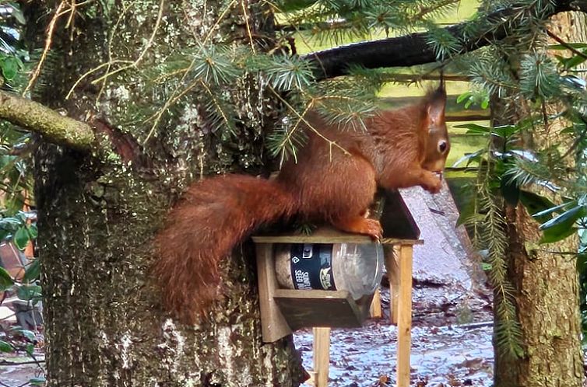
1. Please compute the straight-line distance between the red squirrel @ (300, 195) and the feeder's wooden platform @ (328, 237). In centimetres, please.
5.5 cm
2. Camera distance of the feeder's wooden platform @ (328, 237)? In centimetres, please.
131.9 cm
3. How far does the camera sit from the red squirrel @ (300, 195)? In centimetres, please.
133.2 cm
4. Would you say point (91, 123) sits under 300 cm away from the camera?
Yes
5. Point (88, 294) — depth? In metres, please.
1.305 m
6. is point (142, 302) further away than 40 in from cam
Yes
